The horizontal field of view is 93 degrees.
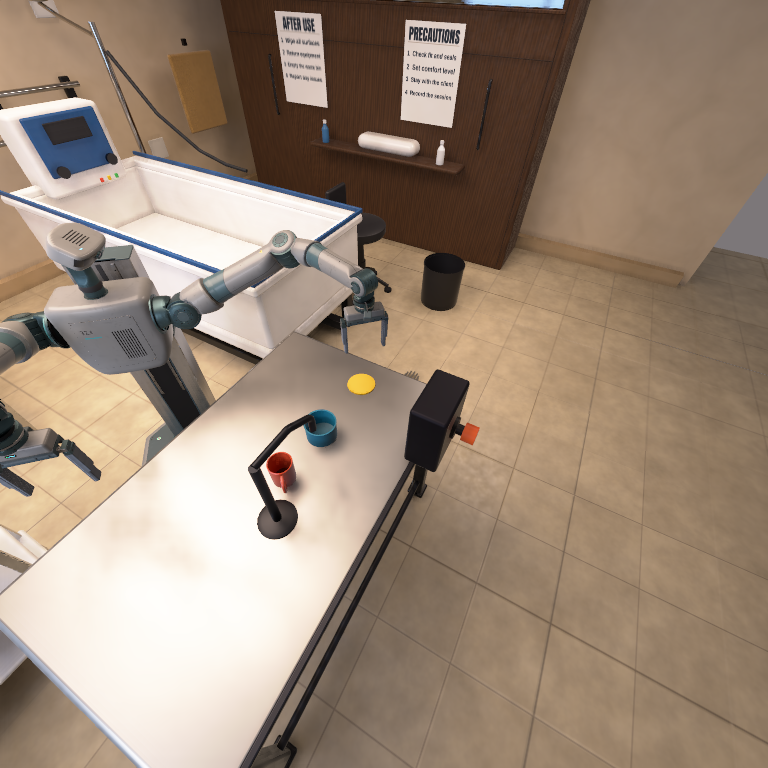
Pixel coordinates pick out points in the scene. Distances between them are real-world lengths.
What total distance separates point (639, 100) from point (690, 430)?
264.3 cm

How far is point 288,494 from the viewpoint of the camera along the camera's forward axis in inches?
45.41

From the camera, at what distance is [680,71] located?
271.8 centimetres

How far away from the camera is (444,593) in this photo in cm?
170.6

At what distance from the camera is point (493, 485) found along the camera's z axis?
208.6 cm

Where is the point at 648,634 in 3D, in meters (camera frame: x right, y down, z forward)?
(1.182, 1.119, 1.618)

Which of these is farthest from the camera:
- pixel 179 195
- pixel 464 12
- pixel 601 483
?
pixel 179 195

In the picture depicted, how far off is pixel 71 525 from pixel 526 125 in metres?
3.988

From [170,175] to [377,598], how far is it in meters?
3.405

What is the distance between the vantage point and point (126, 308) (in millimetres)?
1176

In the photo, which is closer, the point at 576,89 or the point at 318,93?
the point at 576,89

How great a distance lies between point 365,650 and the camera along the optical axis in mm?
1551

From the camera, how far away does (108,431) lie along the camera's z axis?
2.263 meters

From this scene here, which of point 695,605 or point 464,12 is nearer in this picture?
point 695,605

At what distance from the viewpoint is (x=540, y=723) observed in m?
1.411

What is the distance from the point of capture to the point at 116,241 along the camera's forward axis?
210.0 centimetres

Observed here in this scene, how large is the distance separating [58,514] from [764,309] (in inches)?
221.07

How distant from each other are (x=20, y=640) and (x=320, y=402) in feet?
3.271

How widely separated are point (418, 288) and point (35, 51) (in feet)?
11.588

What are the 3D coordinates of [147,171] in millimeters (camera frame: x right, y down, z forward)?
(-1968, -1768, 3013)

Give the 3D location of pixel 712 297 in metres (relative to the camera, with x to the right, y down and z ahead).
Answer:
(3.151, -0.830, 3.473)

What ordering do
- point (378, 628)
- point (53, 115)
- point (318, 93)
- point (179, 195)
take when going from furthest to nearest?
point (318, 93), point (179, 195), point (53, 115), point (378, 628)

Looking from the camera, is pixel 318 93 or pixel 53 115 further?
pixel 318 93
